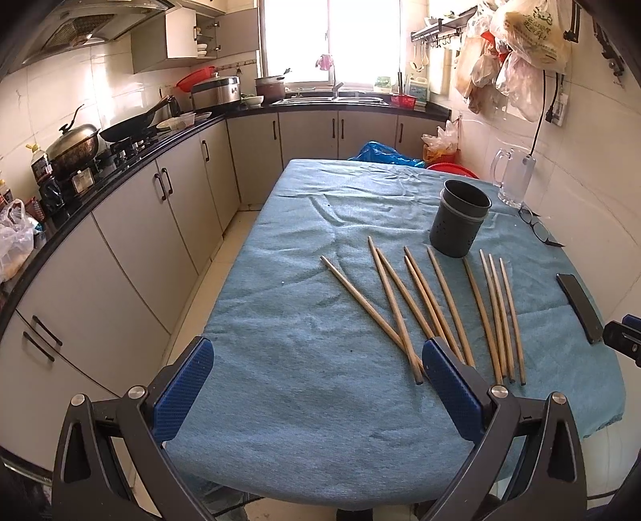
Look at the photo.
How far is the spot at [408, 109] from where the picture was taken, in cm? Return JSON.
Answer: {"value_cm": 120.3}
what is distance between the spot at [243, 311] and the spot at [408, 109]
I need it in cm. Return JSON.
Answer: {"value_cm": 151.0}
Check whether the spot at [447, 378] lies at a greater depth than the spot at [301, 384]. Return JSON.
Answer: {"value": false}
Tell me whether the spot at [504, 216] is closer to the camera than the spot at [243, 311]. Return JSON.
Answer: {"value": false}
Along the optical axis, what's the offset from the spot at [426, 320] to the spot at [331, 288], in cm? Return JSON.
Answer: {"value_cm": 4.0}
